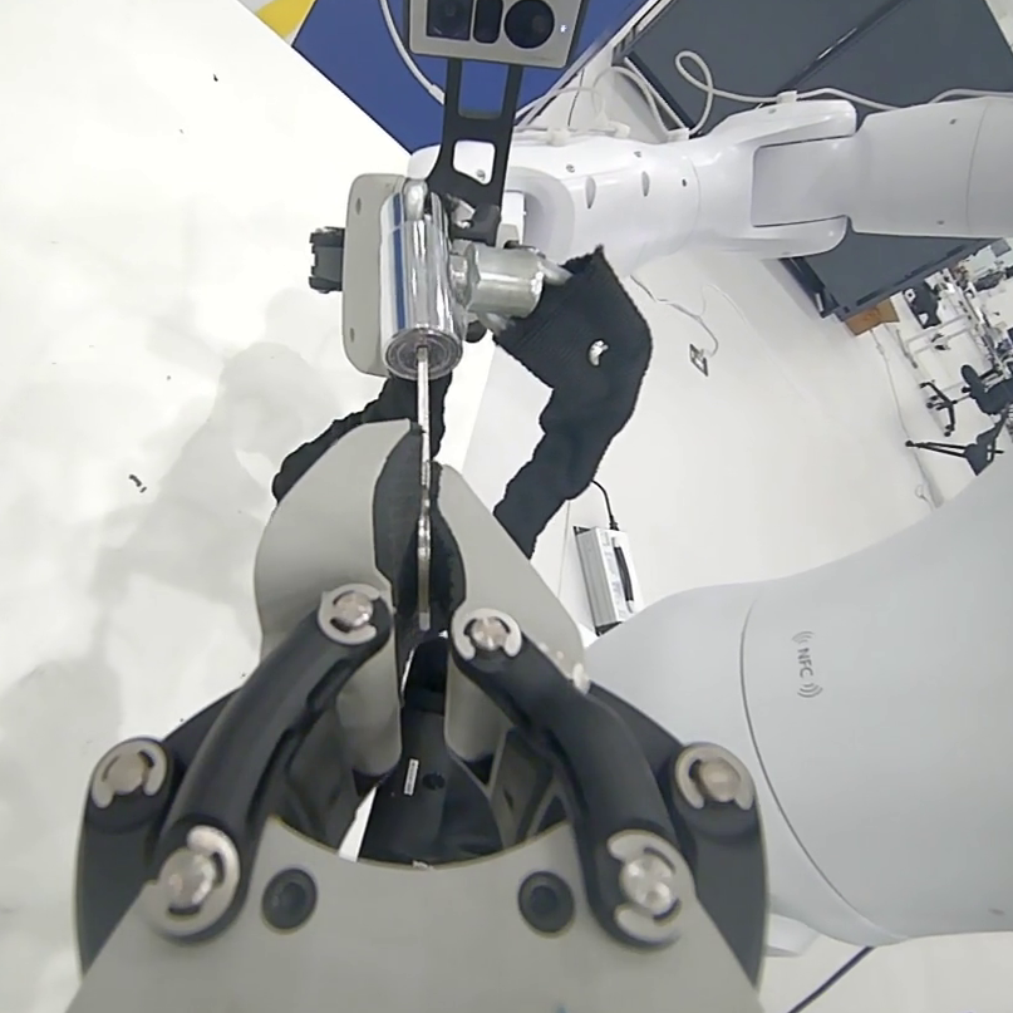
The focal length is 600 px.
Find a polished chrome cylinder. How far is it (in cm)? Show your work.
Position in the image: (422, 315)
Opposite edges: (382, 279), (453, 278)
Apparent span = √((453 − 382)² + (279 − 278)²) = 71 px
Actual span ≈ 1.6 cm
Depth = focal length × actual span / apparent span = 600 × 1.6 / 71 = 13.5 cm
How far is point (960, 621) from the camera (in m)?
0.265
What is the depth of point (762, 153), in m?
0.413
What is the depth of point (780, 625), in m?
0.350
